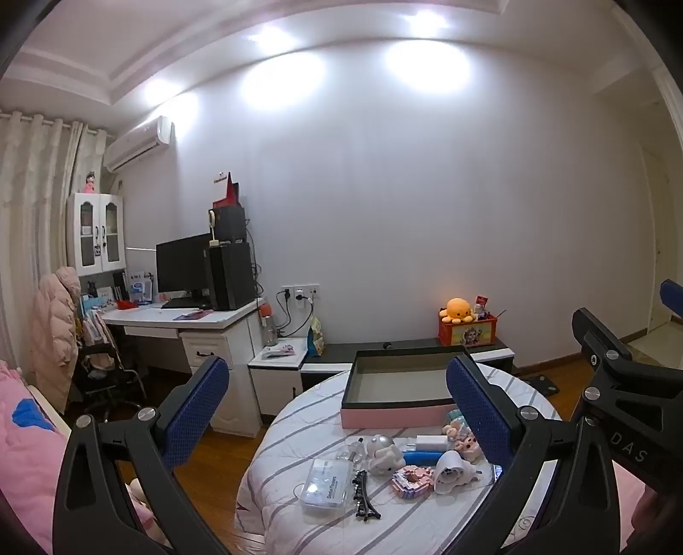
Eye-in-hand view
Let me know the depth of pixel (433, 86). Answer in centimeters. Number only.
133.0

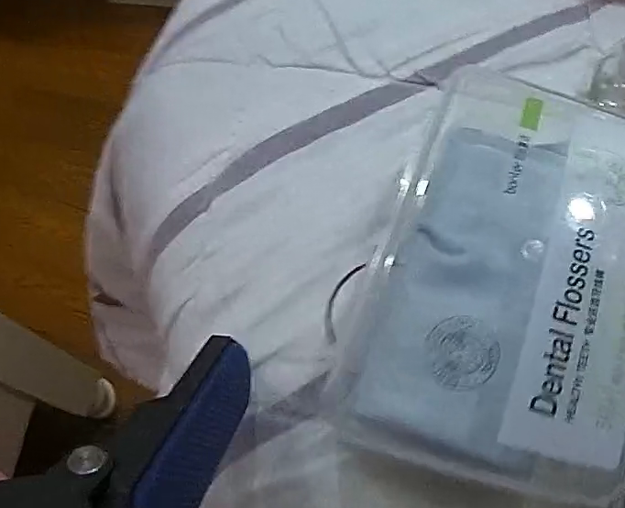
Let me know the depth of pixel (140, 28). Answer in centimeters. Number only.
120.6

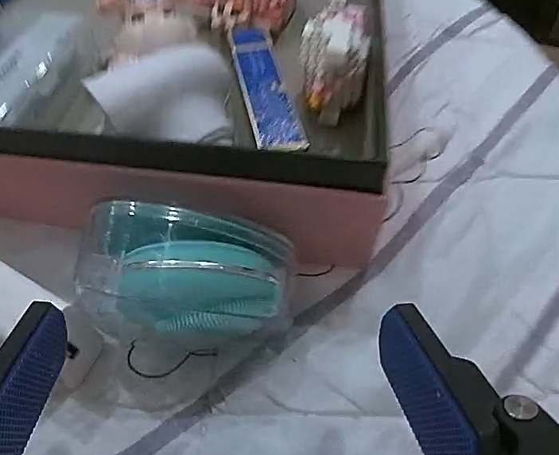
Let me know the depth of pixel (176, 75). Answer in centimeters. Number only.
16.2

